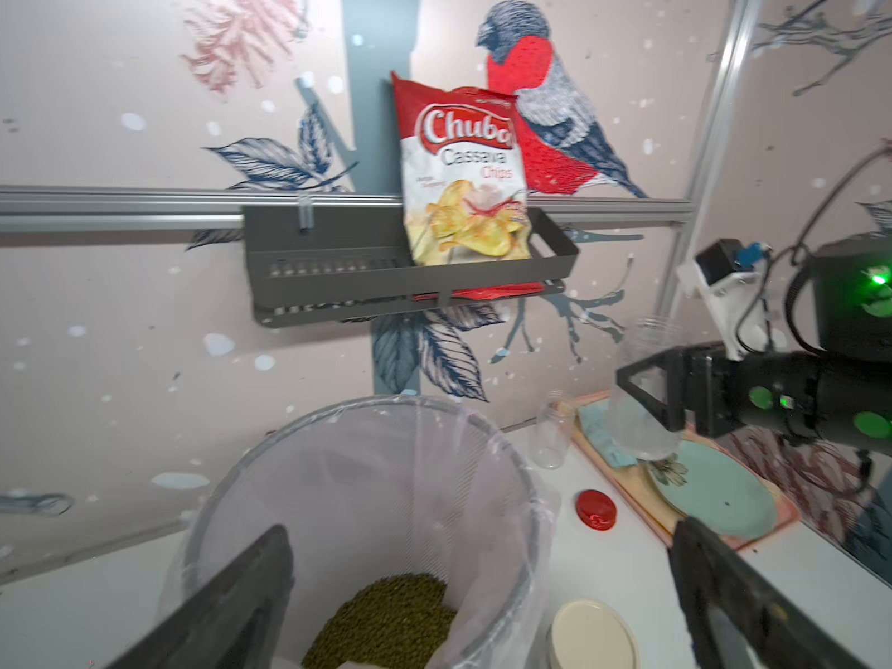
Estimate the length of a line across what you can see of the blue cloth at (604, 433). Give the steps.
Actual size ≈ 13.7 cm
Edges: (590, 404), (620, 467)
Apparent size = √((620 - 590)² + (467 - 404)²) = 70 px
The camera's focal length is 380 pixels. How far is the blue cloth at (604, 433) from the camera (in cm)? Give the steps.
Depth = focal length · actual size / apparent size = 380 · 13.7 / 70 = 74.4 cm
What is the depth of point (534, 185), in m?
0.637
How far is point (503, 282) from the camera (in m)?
0.472
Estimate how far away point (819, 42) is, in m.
0.582
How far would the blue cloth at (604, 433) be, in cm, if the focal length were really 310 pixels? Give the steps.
Depth = focal length · actual size / apparent size = 310 · 13.7 / 70 = 60.7 cm
